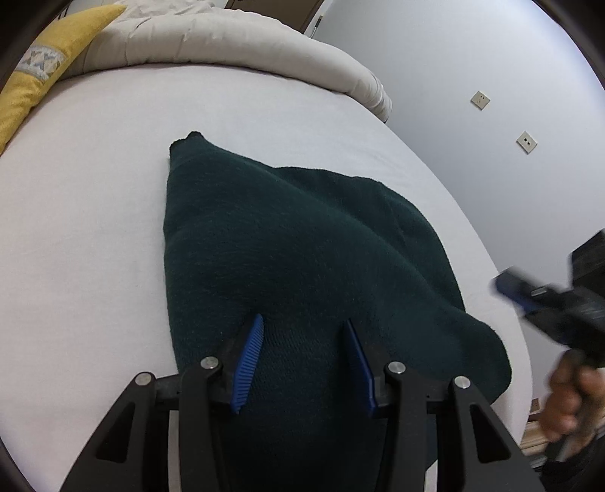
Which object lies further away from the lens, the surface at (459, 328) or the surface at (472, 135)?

the surface at (472, 135)

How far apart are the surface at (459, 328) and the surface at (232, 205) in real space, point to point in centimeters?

18.8cm

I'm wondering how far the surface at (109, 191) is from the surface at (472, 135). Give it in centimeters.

128.1cm

